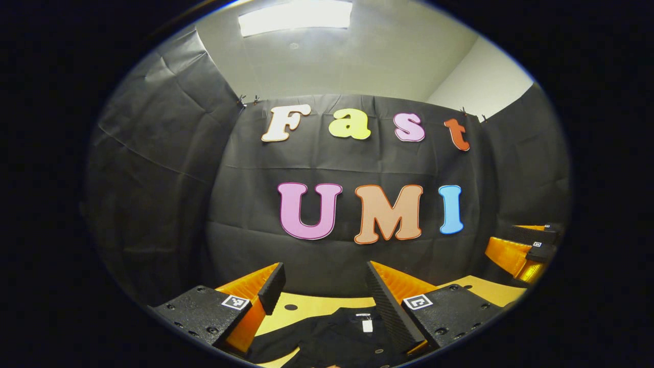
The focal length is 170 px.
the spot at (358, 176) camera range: 29.3 inches
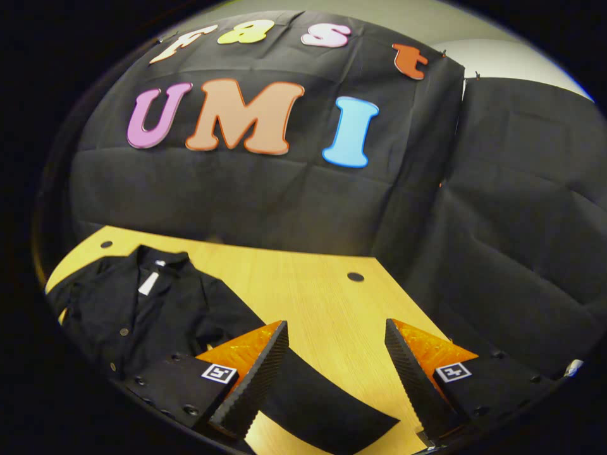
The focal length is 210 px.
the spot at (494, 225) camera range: 19.6 inches
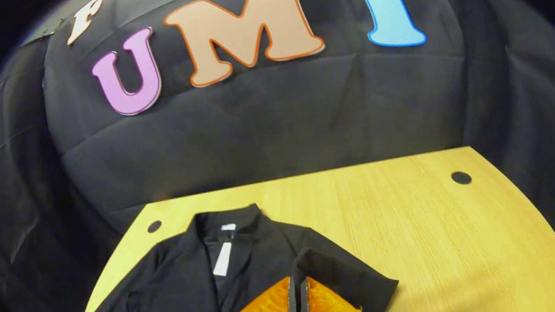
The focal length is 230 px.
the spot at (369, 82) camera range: 20.8 inches
